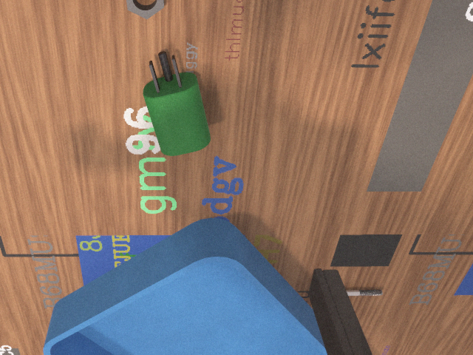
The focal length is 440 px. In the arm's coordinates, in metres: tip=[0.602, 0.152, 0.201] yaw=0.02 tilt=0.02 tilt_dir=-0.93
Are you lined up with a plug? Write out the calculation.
Plug: at (176, 109)
Spot straight below the gripper: (155, 102)
Error right in the picture ≈ 0.011 m
Error up in the picture ≈ -0.005 m
Picture right, in the arm's axes = (cos(yaw), sin(yaw)) = (cos(0.02), sin(0.02)) = (1.000, 0.020)
Picture up, in the arm's axes = (-sin(yaw), cos(yaw)) = (-0.020, 1.000)
Move = error right * picture right + error up * picture up = 0.011 * (1.000, 0.020) + (-0.005) * (-0.020, 1.000) = (0.011, -0.005) m
Target = tip + move = (0.602, 0.152) + (0.011, -0.005) = (0.613, 0.147) m
Distance to move = sqrt(0.011^2 + (-0.005)^2) = 0.012 m
Lined up (within 0.02 m)? 0.012 < 0.02, so yes
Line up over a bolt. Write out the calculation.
Bolt: at (363, 292)
Spot straight below the gripper: (155, 102)
Error right in the picture ≈ 0.172 m
Error up in the picture ≈ -0.196 m
Picture right, in the arm's axes = (cos(yaw), sin(yaw)) = (cos(0.02), sin(0.02)) = (1.000, 0.020)
Picture up, in the arm's axes = (-sin(yaw), cos(yaw)) = (-0.020, 1.000)
Move = error right * picture right + error up * picture up = 0.172 * (1.000, 0.020) + (-0.196) * (-0.020, 1.000) = (0.176, -0.193) m
Target = tip + move = (0.602, 0.152) + (0.176, -0.193) = (0.778, -0.041) m
Distance to move = sqrt(0.176^2 + (-0.193)^2) = 0.261 m
Lined up to begin with (within 0.02 m)? 0.261 >= 0.02, so no
